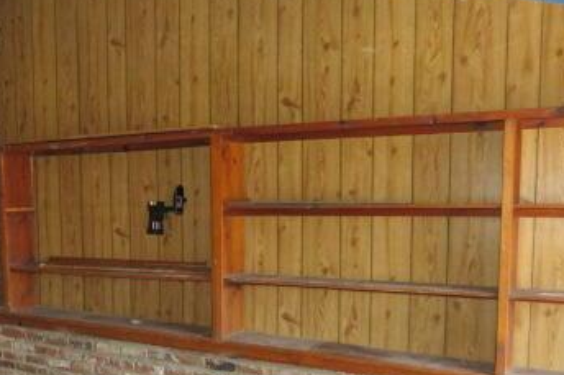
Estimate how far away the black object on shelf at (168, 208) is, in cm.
429.7
